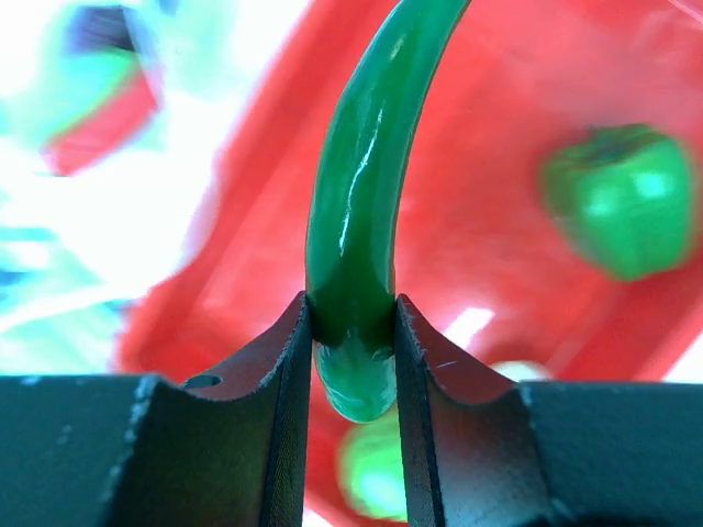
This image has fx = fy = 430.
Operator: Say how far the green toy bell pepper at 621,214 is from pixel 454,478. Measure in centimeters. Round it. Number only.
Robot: 26
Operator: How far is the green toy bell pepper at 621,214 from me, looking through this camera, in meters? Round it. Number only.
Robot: 0.26
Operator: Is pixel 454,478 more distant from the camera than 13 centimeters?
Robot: no
